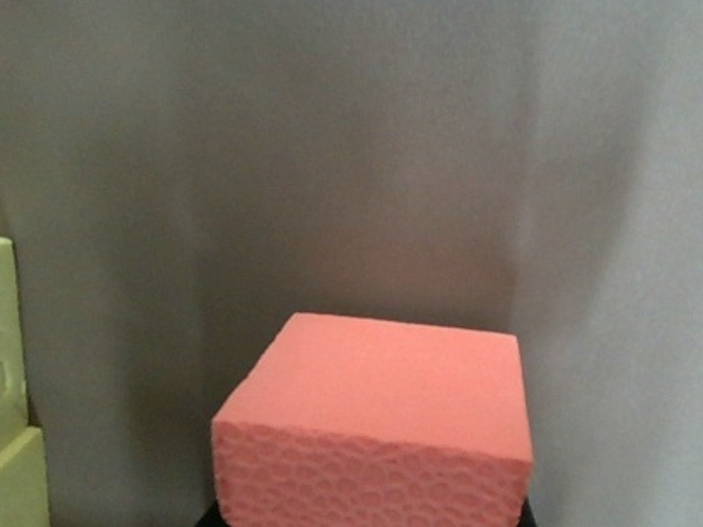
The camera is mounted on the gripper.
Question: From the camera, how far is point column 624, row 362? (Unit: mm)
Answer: 176 mm

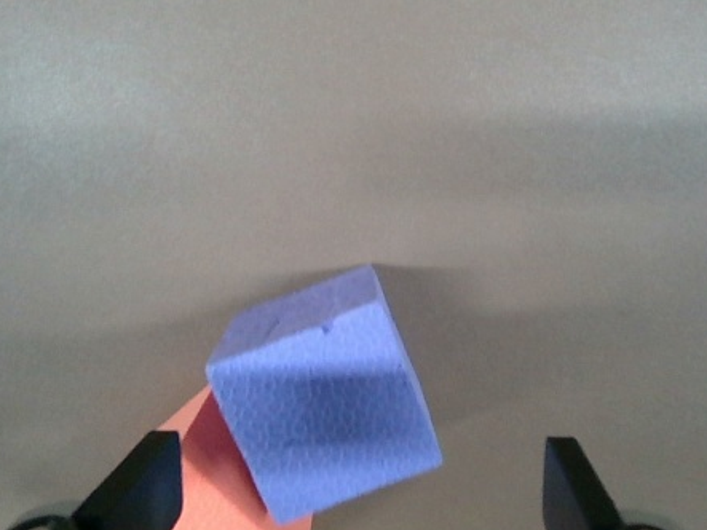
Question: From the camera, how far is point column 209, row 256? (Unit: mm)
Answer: 248 mm

